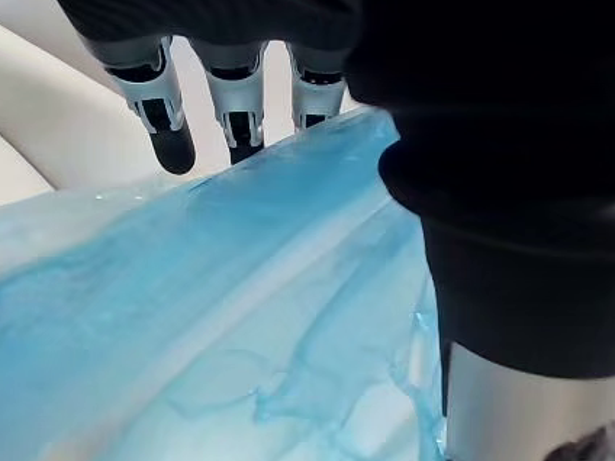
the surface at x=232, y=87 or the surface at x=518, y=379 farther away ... The surface at x=232, y=87
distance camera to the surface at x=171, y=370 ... 13.3 centimeters
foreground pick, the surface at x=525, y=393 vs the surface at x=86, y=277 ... The surface at x=525, y=393
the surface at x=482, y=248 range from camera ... 5.5 centimeters
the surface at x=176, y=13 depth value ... 8.4 centimeters
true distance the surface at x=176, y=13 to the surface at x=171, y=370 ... 9.8 centimeters
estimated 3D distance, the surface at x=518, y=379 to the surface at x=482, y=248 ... 2.9 centimeters
